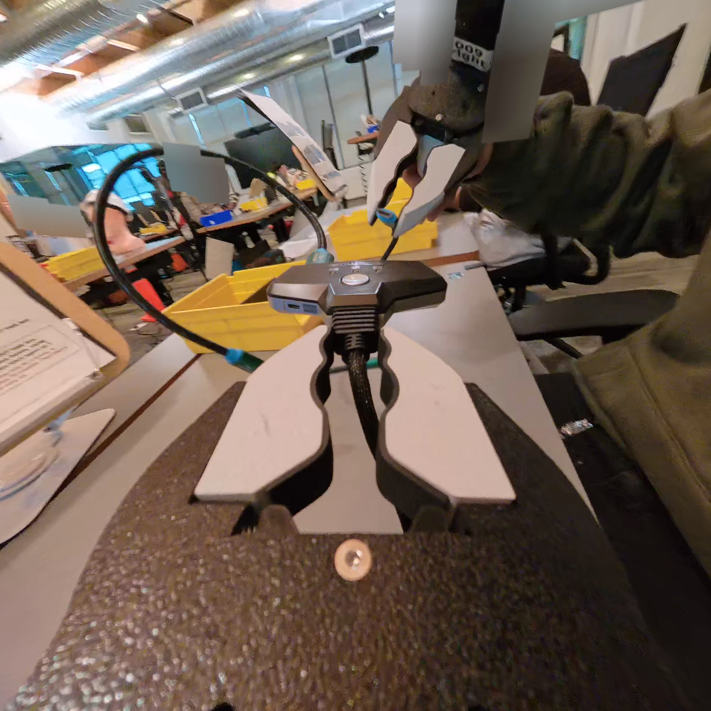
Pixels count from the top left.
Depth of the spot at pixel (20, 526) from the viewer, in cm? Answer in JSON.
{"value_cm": 34.2}
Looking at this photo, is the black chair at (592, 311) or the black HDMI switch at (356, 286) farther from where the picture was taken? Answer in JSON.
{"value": "black chair"}
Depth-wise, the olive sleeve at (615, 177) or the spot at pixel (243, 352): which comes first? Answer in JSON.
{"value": "spot at pixel (243, 352)"}
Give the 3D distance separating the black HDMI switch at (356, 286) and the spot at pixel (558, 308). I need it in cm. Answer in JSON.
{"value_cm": 46.2}
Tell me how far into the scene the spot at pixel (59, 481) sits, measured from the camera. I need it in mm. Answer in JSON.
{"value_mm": 388}
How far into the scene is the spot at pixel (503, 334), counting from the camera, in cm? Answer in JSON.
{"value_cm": 44.1}
